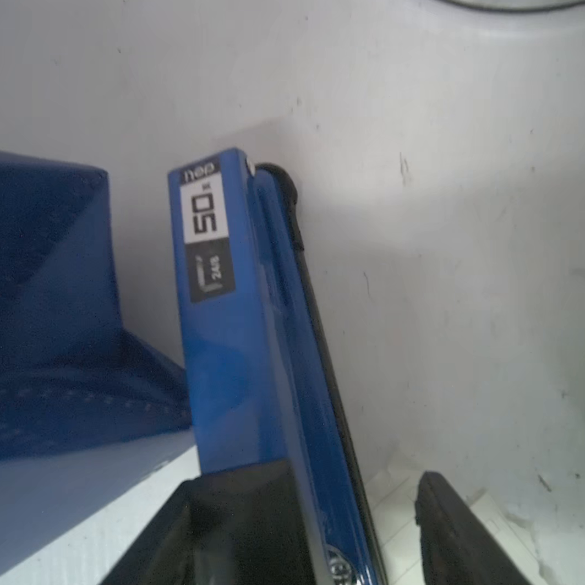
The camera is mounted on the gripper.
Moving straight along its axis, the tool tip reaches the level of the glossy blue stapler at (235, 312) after 2.0 cm.
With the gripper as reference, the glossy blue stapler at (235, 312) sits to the left.
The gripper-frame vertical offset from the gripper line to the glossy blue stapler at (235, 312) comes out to 3.9 cm up.
